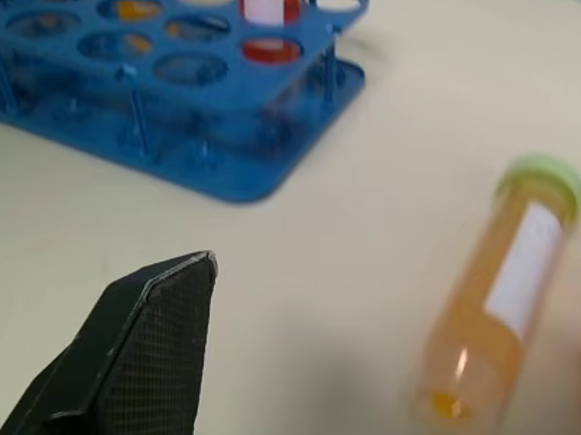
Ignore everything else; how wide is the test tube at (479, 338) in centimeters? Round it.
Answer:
about 3 centimeters
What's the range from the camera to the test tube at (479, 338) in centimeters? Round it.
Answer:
about 18 centimeters
